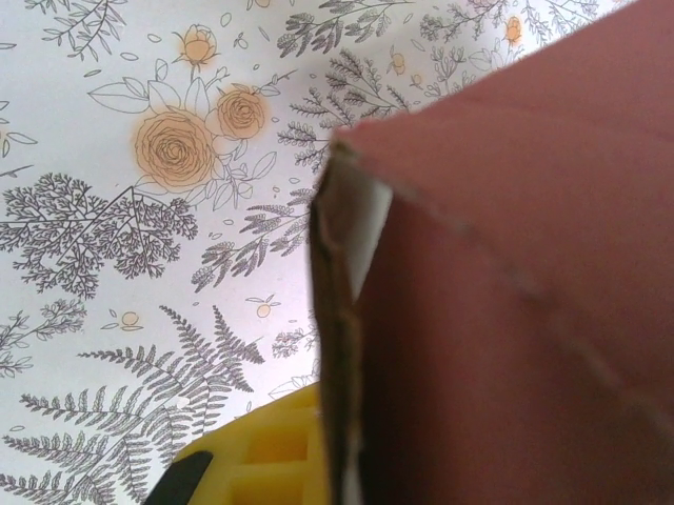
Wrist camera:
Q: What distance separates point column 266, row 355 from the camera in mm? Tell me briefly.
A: About 256 millimetres from the camera.
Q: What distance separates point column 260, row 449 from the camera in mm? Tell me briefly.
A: About 73 millimetres from the camera.
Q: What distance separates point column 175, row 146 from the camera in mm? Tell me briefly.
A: About 213 millimetres from the camera.
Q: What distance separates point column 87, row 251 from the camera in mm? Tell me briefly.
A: About 198 millimetres from the camera.
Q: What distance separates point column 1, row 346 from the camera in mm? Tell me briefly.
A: About 185 millimetres from the camera.
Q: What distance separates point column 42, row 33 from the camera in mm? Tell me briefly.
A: About 179 millimetres from the camera.
